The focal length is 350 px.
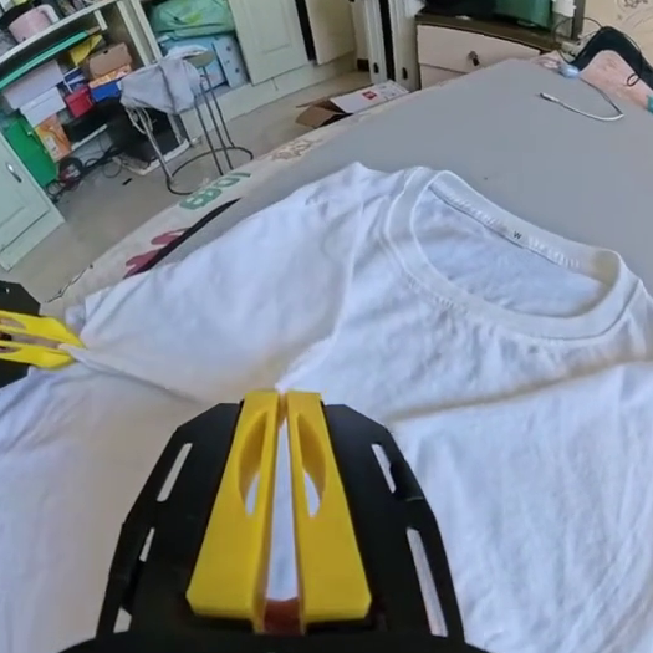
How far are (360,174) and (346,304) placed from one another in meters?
0.165

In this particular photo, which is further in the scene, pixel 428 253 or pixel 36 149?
pixel 36 149

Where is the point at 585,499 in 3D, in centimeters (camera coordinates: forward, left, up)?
(14.7, -14.5, -8.4)

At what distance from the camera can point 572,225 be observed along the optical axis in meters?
0.283

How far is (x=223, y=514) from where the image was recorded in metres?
0.067

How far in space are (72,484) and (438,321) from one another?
0.263m

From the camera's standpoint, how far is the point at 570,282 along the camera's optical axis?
0.232m

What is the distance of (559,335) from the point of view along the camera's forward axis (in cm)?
20.8

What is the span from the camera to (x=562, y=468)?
0.159 m

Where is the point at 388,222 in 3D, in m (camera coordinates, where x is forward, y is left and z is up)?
(0.288, -0.052, 0.087)

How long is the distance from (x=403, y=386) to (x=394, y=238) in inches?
5.07

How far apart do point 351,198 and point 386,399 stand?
197 mm

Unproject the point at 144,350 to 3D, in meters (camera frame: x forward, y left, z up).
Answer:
(0.235, 0.133, -0.013)

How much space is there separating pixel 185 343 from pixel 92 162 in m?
2.383

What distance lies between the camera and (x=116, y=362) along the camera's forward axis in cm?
22.6

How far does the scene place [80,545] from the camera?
148mm

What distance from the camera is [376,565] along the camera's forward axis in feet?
0.192

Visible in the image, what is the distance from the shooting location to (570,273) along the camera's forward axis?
0.238 metres

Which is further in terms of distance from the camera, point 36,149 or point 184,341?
point 36,149

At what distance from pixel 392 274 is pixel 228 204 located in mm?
201

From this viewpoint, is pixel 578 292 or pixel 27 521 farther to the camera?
pixel 578 292

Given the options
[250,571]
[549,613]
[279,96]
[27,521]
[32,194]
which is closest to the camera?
[250,571]

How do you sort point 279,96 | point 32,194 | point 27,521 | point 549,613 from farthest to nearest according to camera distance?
point 279,96
point 32,194
point 27,521
point 549,613
